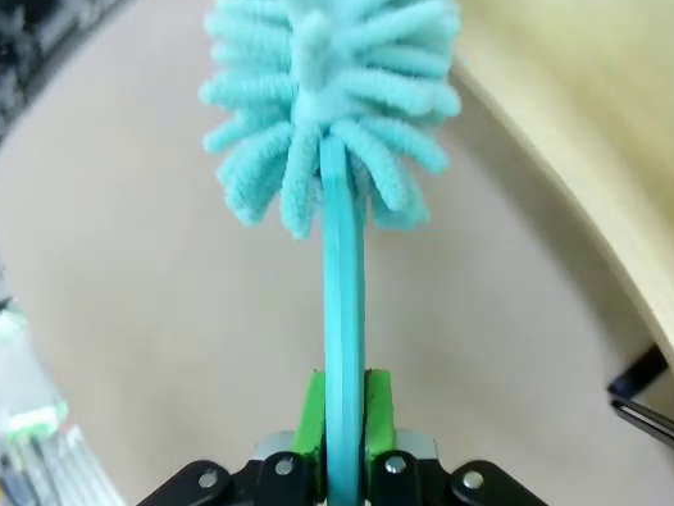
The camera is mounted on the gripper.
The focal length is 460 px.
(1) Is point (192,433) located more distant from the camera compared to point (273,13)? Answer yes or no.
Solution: Yes.
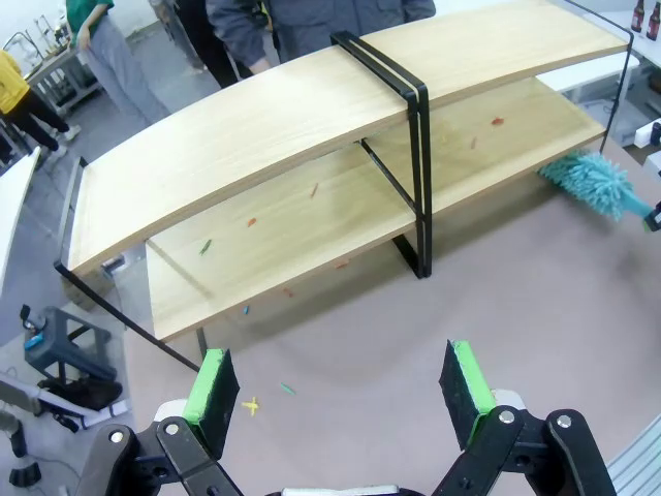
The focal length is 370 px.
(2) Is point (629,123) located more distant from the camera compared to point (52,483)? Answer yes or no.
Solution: Yes.
